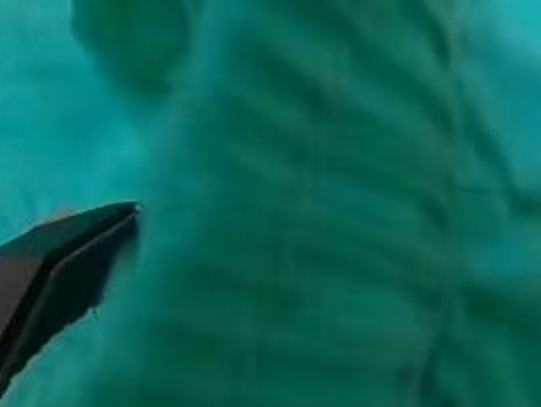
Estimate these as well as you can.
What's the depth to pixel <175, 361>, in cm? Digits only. 6.7
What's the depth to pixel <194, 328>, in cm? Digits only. 6.9
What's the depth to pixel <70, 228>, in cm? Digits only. 8.7
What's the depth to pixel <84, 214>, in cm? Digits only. 9.3
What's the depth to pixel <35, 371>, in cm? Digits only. 6.9
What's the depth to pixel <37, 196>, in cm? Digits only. 14.8
